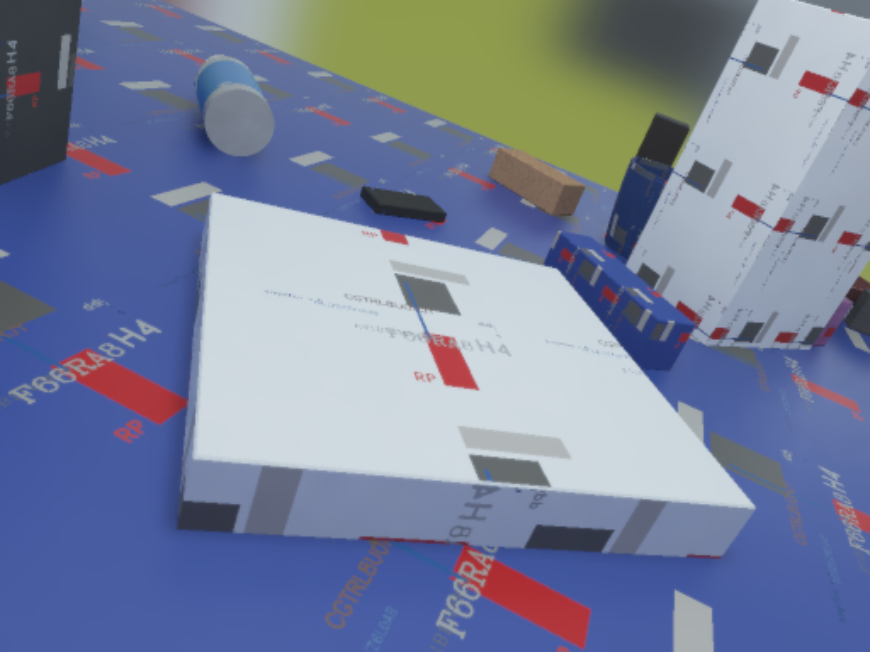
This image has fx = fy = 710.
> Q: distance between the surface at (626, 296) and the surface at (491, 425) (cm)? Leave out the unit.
19.7
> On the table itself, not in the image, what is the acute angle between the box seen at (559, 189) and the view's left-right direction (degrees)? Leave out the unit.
47
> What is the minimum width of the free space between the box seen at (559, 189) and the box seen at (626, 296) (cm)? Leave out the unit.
14.6
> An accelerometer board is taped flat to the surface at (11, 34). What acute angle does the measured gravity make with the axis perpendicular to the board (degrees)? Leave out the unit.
90
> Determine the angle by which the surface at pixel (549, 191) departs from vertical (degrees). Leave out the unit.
0
